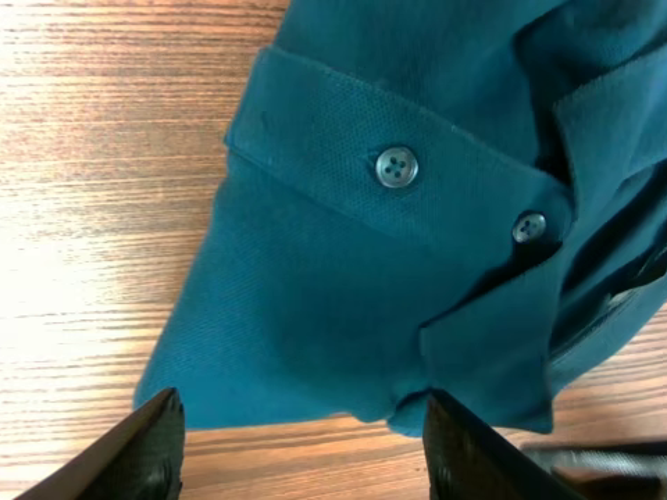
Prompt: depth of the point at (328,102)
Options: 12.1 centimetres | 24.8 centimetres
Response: 12.1 centimetres

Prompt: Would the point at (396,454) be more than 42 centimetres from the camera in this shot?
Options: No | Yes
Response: No

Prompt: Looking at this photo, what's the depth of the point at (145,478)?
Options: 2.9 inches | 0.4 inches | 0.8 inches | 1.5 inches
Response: 2.9 inches

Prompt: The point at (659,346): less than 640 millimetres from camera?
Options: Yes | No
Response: Yes

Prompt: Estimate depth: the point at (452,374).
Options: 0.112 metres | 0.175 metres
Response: 0.175 metres

